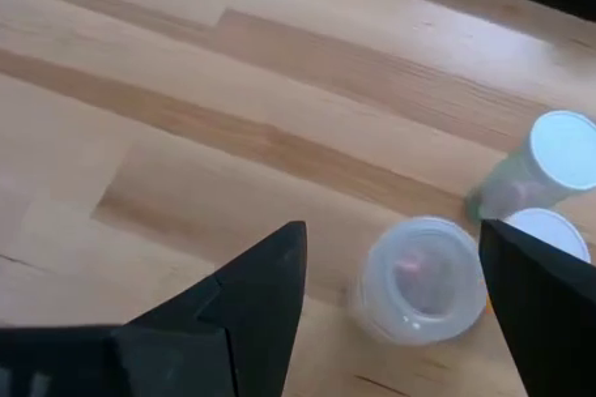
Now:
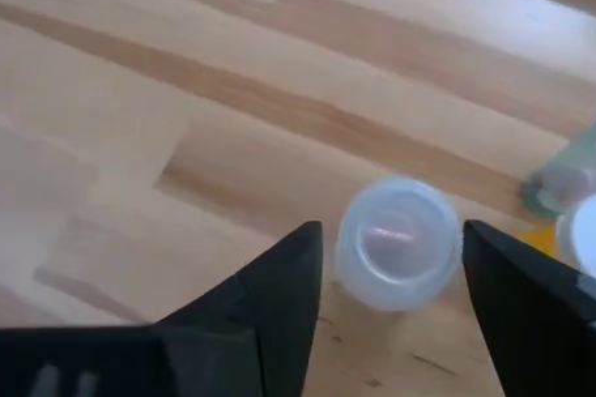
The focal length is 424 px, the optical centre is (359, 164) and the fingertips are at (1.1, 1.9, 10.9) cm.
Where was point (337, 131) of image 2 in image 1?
[281, 153]
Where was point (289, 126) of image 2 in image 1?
[232, 149]
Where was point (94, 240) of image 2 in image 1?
[23, 275]
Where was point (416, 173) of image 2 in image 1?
[358, 192]
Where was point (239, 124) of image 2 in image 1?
[181, 150]
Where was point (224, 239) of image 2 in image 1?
[164, 267]
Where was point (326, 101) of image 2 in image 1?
[270, 124]
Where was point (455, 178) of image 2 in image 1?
[398, 196]
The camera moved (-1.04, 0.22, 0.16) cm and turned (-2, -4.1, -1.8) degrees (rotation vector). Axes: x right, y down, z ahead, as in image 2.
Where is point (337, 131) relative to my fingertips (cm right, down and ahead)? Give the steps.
Match in image 1: (281, 153)
Lens distortion: small
Corrected for the turn = (281, 153) rotated by (2, 4.1, 1.8) degrees = (313, 136)
Disparity in x = 313 - 337 = -24 px
Pixels from centre = 313 - 359 = -46 px
Depth = (focal length · move right - pixels from centre · move ahead) / disparity = (424 · (-1.04) - (-46) · 0.16) / (-24) = (-440.96 - (-7.36)) / (-24) = -433.6 / (-24) = 18.1 cm
Right of the camera = (x - centre x) · depth / focal length = (337 - 359) · 18.1 / 424 = -0.9 cm
Down from the camera = (y - centre y) · depth / focal length = (131 - 164) · 18.1 / 424 = -1.4 cm
From the fingertips = (right, down, depth) - fingertips = (-0.9, -1.4, 18.1) - (1.1, 1.9, 10.9) = (-2.0, -3.3, 7.2) cm
Between the fingers? no
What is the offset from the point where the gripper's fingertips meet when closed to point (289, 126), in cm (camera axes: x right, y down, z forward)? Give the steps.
Match in image 1: (232, 149)
Lens distortion: small
Corrected for the turn = (232, 149) rotated by (2, 4.1, 1.8) degrees = (265, 131)
Disparity in x = 265 - 289 = -24 px
Pixels from centre = 265 - 359 = -94 px
Depth = (focal length · move right - pixels from centre · move ahead) / disparity = (424 · (-1.04) - (-94) · 0.16) / (-24) = (-440.96 - (-15.04)) / (-24) = -425.92 / (-24) = 17.7 cm
Right of the camera = (x - centre x) · depth / focal length = (289 - 359) · 17.7 / 424 = -2.9 cm
Down from the camera = (y - centre y) · depth / focal length = (126 - 164) · 17.7 / 424 = -1.6 cm
From the fingertips = (right, down, depth) - fingertips = (-2.9, -1.6, 17.7) - (1.1, 1.9, 10.9) = (-4.0, -3.5, 6.8) cm
Between the fingers? no
